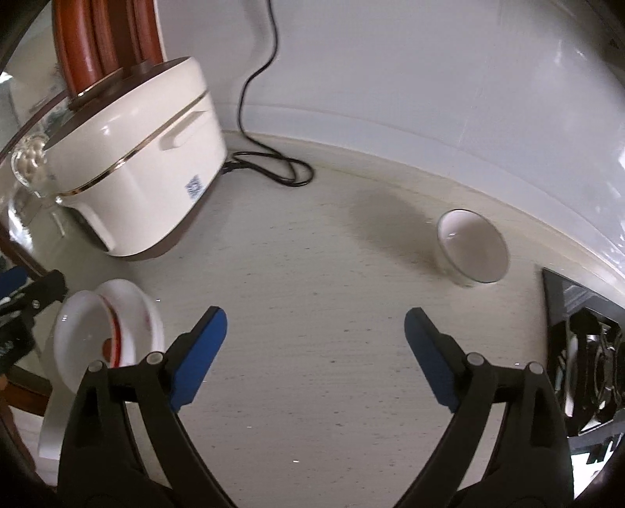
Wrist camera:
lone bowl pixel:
x=473, y=252
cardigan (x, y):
not in this picture
